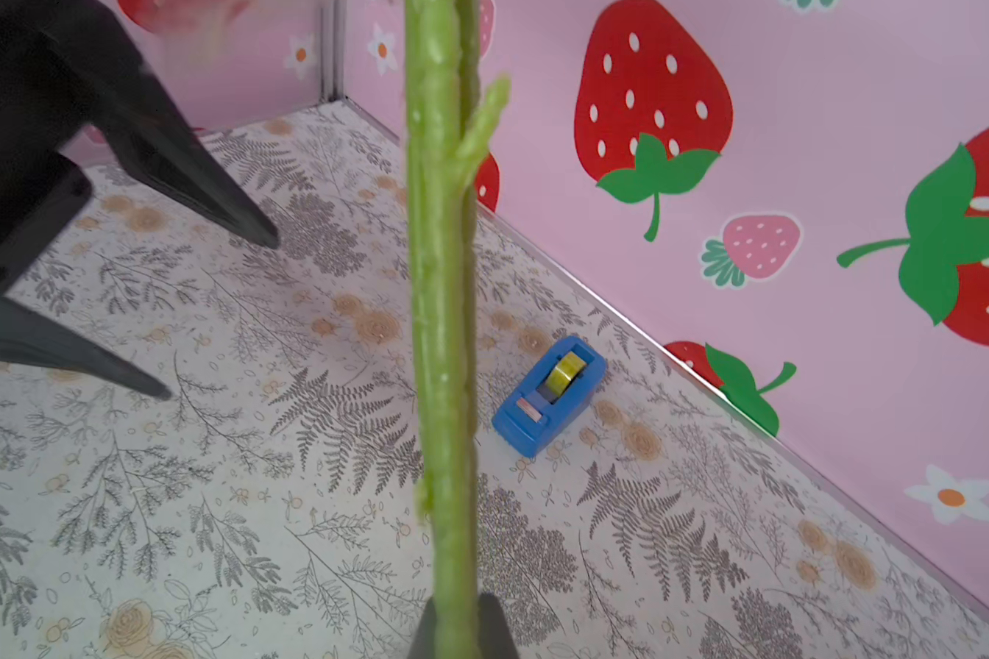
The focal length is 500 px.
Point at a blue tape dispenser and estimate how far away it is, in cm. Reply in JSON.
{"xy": [556, 387], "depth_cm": 46.5}
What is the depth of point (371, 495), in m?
0.41
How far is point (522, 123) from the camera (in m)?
0.62
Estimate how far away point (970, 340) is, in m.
0.41
